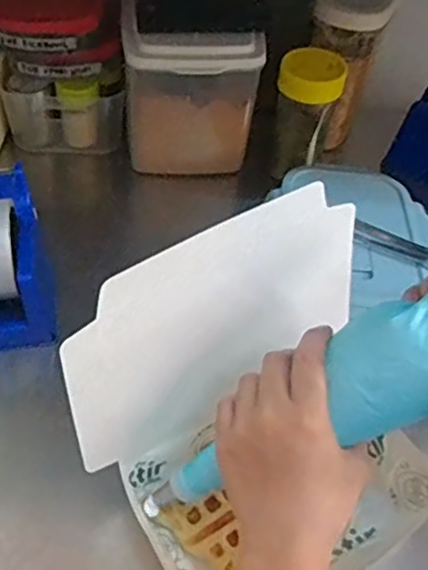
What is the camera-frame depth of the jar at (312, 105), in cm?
70.9
